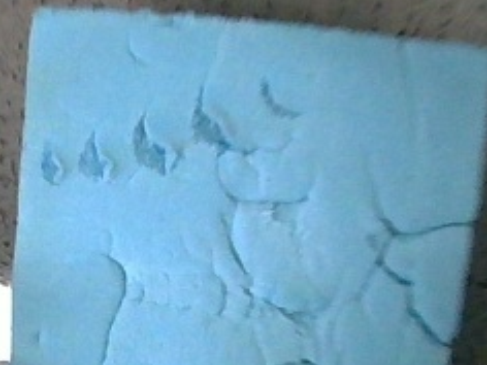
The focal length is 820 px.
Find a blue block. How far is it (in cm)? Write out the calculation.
Position in the image: (252, 192)
Endpoints: (18, 235), (462, 288)
Apparent span = √((462 − 18)² + (288 − 235)²) = 447 px
True span ≈ 5.5 cm
Depth = focal length × true span ÷ apparent span = 820 × 5.5 ÷ 447 = 10.1 cm
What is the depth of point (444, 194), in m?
0.096
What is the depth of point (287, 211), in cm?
10.1
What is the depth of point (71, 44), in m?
0.105
